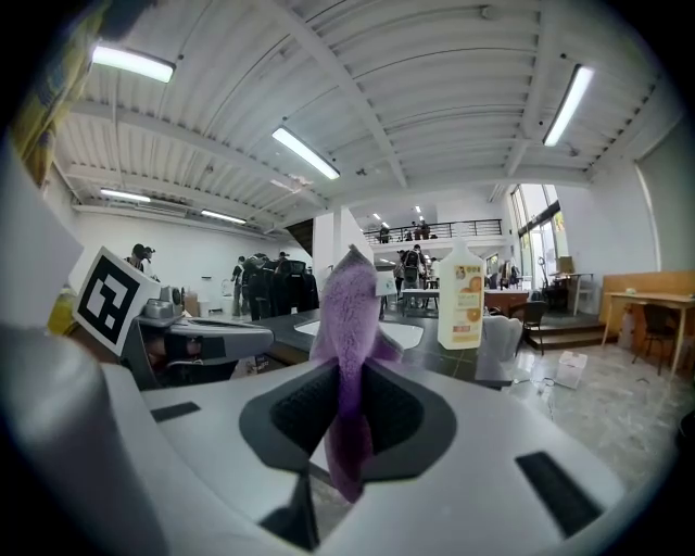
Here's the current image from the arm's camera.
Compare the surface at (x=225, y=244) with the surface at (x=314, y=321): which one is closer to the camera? The surface at (x=314, y=321), by the look of it.
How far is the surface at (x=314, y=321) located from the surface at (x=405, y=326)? Somewhere around 1.2 ft.
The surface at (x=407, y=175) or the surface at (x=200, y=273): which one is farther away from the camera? The surface at (x=200, y=273) lies farther out.
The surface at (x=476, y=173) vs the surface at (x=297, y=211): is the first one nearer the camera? yes
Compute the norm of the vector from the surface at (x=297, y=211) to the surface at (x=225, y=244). About 8.8 ft.
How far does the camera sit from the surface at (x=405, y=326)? It's 2.0 ft away.
